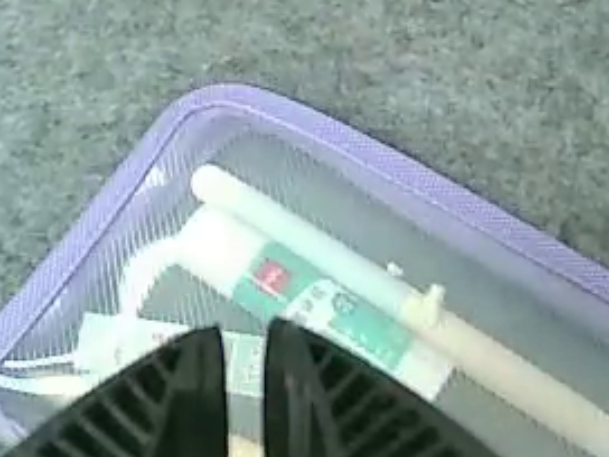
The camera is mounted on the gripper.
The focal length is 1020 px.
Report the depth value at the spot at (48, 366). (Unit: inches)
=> 10.9 inches from the camera.
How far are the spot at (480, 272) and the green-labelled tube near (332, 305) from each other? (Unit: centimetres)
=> About 4.3 centimetres, straight-line.
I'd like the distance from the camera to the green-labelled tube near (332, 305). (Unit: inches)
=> 11.1 inches from the camera.
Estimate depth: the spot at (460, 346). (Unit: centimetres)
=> Its depth is about 28.1 centimetres.
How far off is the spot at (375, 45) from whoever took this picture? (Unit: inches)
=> Around 12.9 inches.
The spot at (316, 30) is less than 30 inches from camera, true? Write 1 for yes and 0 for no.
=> 1
